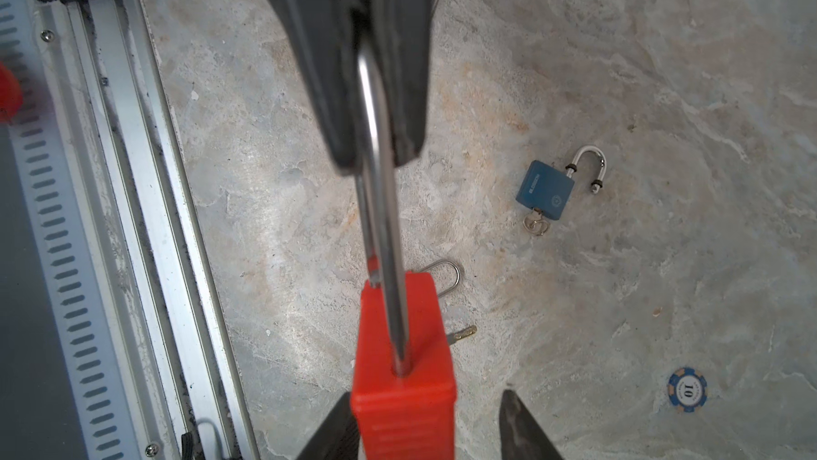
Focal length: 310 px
Q: Is the small key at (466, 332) found to the left or right of the poker chip in this wrist-cam image?
A: left
Q: quick one: in the image, would the blue padlock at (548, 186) go down or up to get to the small key?
A: down
Q: Horizontal position check: is the poker chip right or left of the blue padlock in the image?
A: right
